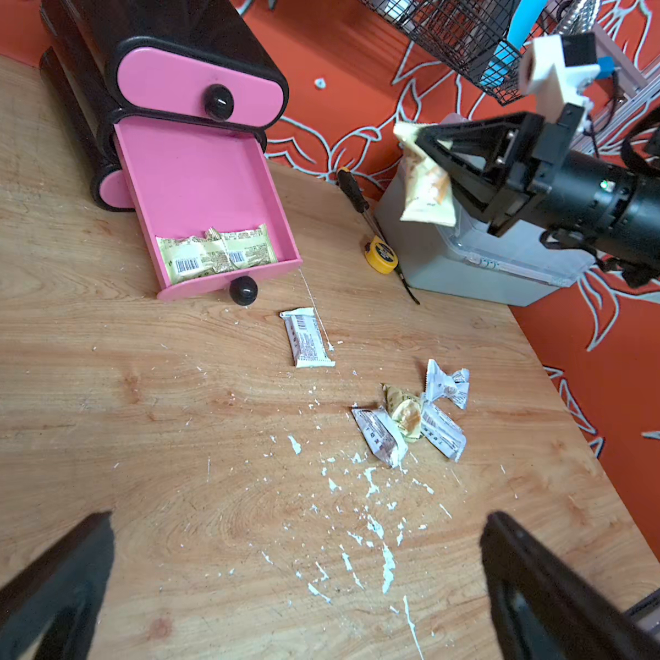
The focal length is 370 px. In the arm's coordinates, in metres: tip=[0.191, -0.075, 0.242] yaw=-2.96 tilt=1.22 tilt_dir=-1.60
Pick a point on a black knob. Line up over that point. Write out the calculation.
Black knob: pixel (219, 104)
Where the gripper would land: (128, 603)
Gap right in the image ≈ -0.039 m (as if seen from straight overhead; perspective puts the point's pixel right of the landing spot)
Gap up in the image ≈ 0.375 m
Image right, in the arm's axes = (cos(yaw), sin(yaw)) = (cos(-2.96), sin(-2.96)) = (-0.984, -0.181)
Image up, in the arm's axes = (-sin(yaw), cos(yaw)) = (0.181, -0.984)
Move = gap right × image right + gap up × image up = -0.039 × (-0.984, -0.181) + 0.375 × (0.181, -0.984) = (0.106, -0.362) m
Goal = tip + move = (0.191, -0.075) + (0.106, -0.362) = (0.297, -0.437) m
Distance to move = √(0.106² + (-0.362)²) = 0.377 m
Lined up already (within 0.02 m)? 0.377 ≥ 0.02, so no
